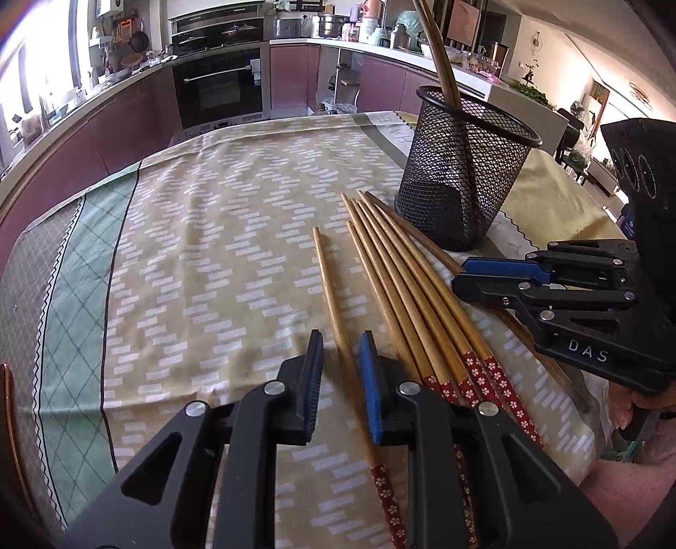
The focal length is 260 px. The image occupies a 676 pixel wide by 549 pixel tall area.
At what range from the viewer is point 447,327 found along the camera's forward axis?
0.134 metres

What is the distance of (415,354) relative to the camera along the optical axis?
0.404 feet

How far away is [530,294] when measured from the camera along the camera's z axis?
4.02 inches

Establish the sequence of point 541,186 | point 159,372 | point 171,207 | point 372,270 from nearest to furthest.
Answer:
point 159,372 → point 372,270 → point 171,207 → point 541,186

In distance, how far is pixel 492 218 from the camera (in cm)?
16.3

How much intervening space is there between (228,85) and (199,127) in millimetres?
460

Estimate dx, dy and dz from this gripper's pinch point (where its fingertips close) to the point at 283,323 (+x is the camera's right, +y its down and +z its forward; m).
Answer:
(-0.029, -0.009, 0.003)

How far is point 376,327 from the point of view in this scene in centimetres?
13.6

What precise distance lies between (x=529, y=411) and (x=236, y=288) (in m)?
0.190

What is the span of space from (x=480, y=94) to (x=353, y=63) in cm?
105.9

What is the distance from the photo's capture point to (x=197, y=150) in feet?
0.767

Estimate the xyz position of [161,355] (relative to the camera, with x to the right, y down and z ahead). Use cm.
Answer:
(-9.7, 4.4, 11.2)

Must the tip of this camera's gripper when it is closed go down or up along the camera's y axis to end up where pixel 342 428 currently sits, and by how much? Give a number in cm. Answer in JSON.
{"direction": "down", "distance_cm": 3.6}

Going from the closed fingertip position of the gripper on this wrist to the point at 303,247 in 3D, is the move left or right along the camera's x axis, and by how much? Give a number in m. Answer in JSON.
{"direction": "left", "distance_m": 0.023}

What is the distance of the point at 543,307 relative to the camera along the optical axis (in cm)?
9.5

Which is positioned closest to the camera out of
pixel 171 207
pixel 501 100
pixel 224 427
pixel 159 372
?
pixel 224 427

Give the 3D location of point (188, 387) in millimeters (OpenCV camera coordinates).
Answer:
(-75, 57, 104)

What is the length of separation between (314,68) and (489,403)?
2.431m

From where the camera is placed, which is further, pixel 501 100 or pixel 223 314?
pixel 501 100

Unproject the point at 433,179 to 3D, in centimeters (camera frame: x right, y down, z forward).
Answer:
(5.9, -5.9, 14.9)

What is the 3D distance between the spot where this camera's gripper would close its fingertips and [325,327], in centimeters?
1.1

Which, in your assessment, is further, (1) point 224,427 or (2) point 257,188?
(2) point 257,188

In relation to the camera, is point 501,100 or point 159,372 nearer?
point 159,372

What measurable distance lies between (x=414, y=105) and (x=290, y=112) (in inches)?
65.77

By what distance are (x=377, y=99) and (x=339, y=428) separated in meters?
1.309

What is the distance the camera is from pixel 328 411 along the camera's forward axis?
108 millimetres

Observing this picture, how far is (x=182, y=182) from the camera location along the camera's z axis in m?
0.204
